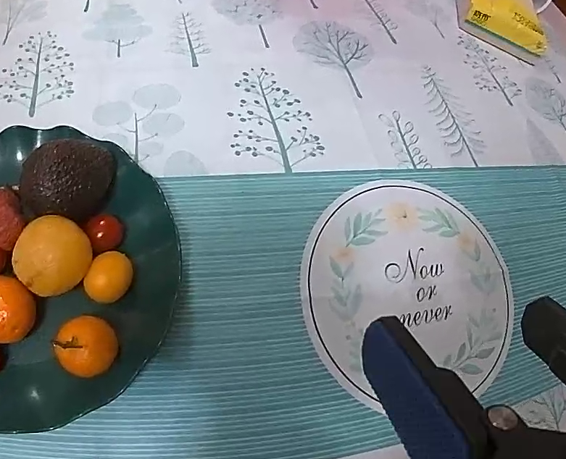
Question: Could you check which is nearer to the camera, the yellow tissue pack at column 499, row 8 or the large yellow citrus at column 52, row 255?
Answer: I'd say the large yellow citrus.

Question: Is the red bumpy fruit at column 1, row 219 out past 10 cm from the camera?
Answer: Yes

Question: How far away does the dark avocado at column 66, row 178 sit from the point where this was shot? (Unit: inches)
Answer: Looks like 10.7 in.

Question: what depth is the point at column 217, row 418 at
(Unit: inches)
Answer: 10.8 in from the camera.

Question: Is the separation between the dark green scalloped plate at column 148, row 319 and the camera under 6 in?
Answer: No

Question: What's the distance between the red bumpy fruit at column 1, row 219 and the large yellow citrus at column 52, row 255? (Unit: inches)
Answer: roughly 2.0 in

